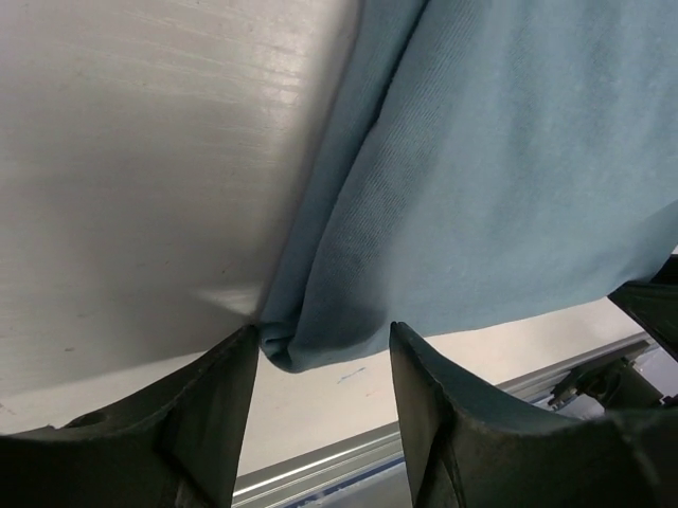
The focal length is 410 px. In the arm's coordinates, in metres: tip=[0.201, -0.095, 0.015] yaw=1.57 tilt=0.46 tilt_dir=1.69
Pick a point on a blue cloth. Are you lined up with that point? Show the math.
Blue cloth: pixel (493, 185)
Spot straight below the gripper: (323, 325)
Gap right in the picture ≈ 0.067 m
Gap up in the picture ≈ 0.039 m
Picture right, in the arm's axes = (cos(yaw), sin(yaw)) = (cos(1.57), sin(1.57)) = (0.001, 1.000)
Picture up, in the arm's axes = (-sin(yaw), cos(yaw)) = (-1.000, 0.001)
Move = gap right × picture right + gap up × picture up = 0.067 × (0.001, 1.000) + 0.039 × (-1.000, 0.001) = (-0.039, 0.067) m
Goal = tip + move = (0.201, -0.095) + (-0.039, 0.067) = (0.162, -0.028) m
Length of the move = √((-0.039)² + 0.067²) = 0.078 m
Lined up (within 0.02 m)? 0.078 ≥ 0.02, so no
